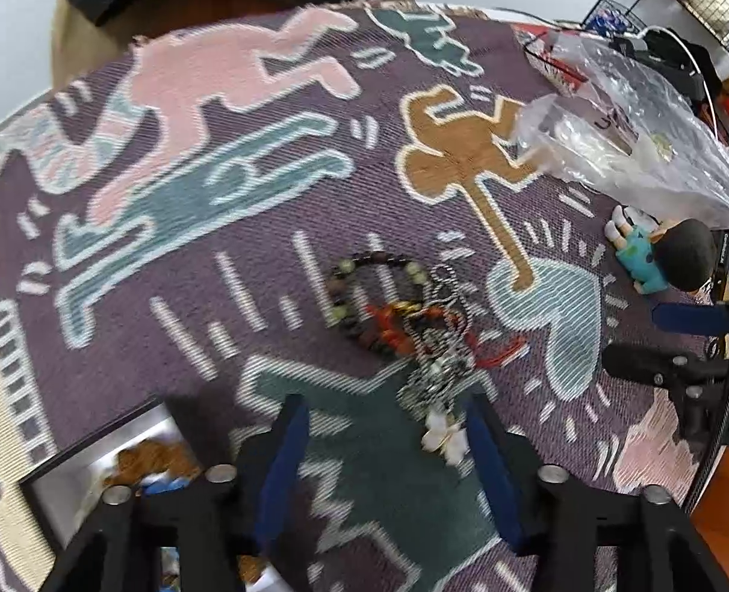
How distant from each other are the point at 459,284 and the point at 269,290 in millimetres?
120

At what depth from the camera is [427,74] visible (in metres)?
0.300

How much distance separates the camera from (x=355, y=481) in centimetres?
18.6

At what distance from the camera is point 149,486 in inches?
5.93

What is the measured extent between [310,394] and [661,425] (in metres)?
0.300

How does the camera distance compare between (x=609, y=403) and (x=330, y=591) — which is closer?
(x=330, y=591)

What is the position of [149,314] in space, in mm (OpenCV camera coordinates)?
(-127, 10, 192)

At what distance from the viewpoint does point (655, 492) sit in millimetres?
58

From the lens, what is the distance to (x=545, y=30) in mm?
395

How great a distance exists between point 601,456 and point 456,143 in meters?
0.265

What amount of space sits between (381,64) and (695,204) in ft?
1.029

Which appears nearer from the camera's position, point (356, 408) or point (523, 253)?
point (356, 408)

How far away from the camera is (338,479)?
0.185 m

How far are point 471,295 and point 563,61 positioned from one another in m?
0.261

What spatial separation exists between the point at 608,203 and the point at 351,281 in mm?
272

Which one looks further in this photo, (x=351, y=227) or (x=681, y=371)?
(x=351, y=227)

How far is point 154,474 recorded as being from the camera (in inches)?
6.06

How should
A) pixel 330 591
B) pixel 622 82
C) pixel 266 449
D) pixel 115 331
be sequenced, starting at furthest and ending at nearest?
pixel 622 82 → pixel 115 331 → pixel 330 591 → pixel 266 449

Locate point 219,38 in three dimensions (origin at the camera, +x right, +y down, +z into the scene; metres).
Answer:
(-0.125, -0.217, 0.240)

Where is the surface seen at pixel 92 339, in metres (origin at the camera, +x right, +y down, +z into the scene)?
(-0.166, 0.024, 0.179)

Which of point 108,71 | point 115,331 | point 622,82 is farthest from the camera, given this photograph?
point 622,82

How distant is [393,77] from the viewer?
288 millimetres

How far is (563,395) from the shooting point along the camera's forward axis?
22.6cm
